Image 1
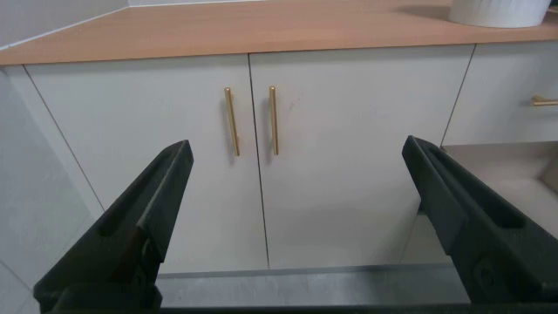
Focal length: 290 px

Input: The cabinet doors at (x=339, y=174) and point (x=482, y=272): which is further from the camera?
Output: I think the cabinet doors at (x=339, y=174).
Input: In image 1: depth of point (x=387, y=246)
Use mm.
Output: It's 744mm away.
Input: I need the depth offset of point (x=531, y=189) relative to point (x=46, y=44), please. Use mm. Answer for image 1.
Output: 181mm more distance.
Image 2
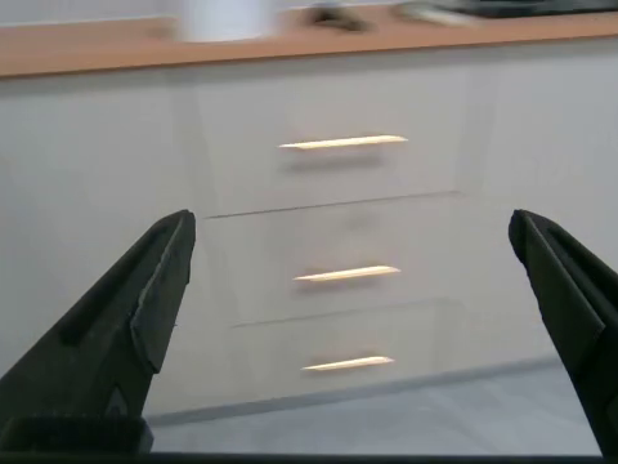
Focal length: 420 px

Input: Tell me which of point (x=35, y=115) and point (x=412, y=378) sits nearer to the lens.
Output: Point (x=35, y=115) is closest.
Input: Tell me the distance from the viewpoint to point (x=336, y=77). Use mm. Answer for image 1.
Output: Maybe 464mm.
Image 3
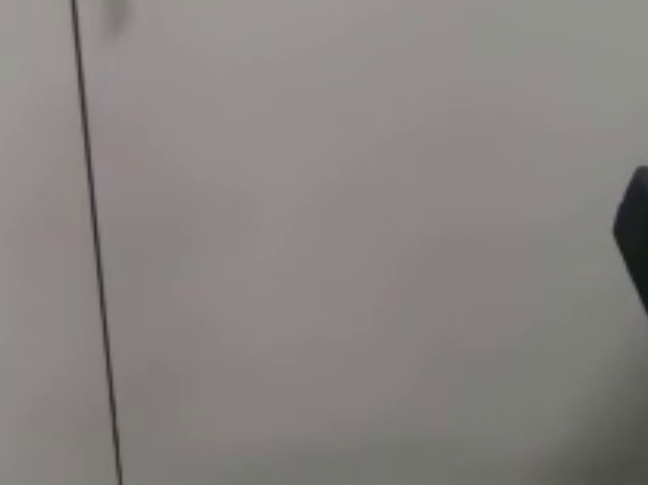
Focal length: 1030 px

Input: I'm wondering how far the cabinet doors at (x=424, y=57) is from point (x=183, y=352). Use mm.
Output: I get 220mm.
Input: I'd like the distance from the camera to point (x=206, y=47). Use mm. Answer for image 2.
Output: The camera is 451mm from point (x=206, y=47).
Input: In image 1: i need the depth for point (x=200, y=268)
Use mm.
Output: Somewhere near 761mm.
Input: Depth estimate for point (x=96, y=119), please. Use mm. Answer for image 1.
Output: I'd estimate 495mm.
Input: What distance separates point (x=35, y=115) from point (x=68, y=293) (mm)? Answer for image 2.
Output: The distance is about 270mm.
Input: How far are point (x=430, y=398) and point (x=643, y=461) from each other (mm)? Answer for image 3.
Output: Roughly 167mm.
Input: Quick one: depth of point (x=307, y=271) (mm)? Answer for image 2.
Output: Point (x=307, y=271) sits about 650mm away.
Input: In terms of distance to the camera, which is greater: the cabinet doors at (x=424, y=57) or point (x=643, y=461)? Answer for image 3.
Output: point (x=643, y=461)
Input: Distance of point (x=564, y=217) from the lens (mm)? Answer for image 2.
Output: Looks like 660mm.
